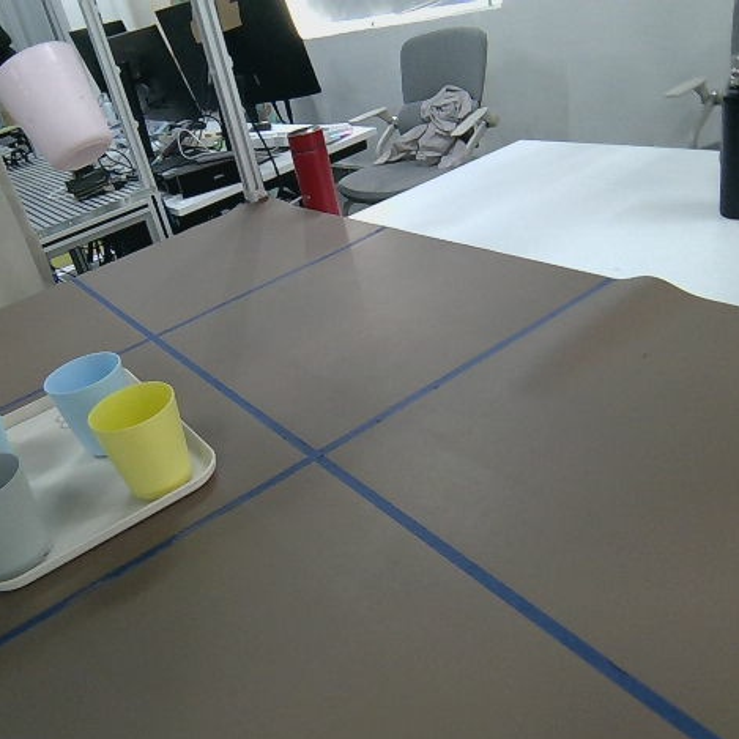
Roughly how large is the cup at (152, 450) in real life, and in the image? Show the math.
Actual size ≈ 10.1 cm
Edge pixels: (122, 389), (172, 489)
Size in the image = √((172 − 122)² + (489 − 389)²) = 112 px
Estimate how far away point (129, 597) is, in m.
0.545
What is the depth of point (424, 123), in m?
3.001
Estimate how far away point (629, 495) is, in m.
0.510
